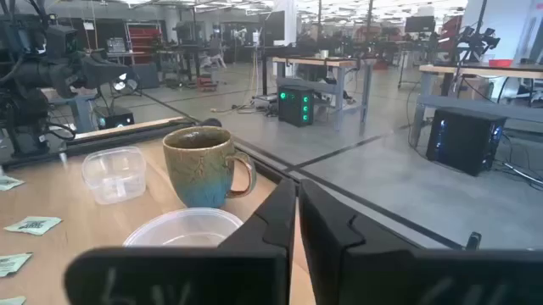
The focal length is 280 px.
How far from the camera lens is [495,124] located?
7.956 feet

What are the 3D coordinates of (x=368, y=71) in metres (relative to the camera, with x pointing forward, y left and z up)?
(3.926, -1.413, 1.144)

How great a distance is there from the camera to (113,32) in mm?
4426

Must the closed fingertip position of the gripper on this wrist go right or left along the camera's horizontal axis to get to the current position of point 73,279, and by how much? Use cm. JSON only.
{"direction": "left", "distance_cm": 3.5}

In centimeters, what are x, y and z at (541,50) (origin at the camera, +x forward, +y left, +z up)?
(280.2, -278.2, 103.4)

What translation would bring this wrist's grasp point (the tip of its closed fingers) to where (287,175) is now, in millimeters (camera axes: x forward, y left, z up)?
(391, -21, -25)

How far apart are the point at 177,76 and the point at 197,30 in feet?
2.824

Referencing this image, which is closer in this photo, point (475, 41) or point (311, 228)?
point (311, 228)

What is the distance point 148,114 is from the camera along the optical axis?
3.847 meters

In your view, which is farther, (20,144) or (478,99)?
(478,99)

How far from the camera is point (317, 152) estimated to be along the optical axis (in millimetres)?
2928

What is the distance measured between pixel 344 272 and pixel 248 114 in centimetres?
433.6

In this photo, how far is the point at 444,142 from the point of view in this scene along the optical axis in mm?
2715

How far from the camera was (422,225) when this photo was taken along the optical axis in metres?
1.781

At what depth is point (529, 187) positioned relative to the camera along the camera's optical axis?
87.78 inches

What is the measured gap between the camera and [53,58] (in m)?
0.528

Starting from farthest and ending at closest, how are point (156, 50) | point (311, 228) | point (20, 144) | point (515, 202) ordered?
point (156, 50) > point (515, 202) > point (20, 144) > point (311, 228)

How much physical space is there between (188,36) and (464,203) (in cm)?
460.2

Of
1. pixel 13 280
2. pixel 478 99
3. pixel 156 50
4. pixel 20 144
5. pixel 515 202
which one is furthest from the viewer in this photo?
pixel 156 50

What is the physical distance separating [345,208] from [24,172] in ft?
2.358

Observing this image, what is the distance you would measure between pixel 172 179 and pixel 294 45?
13.621 ft

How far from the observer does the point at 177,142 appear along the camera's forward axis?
425 millimetres

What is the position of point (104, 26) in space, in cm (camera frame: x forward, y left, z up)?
(436.6, 264.1, 200.0)

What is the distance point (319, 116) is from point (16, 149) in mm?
3795

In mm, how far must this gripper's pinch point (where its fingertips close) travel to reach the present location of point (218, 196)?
310

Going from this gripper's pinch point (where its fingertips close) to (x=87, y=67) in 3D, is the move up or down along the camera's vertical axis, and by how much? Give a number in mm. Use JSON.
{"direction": "up", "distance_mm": 183}

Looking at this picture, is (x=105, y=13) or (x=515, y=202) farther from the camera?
(x=105, y=13)
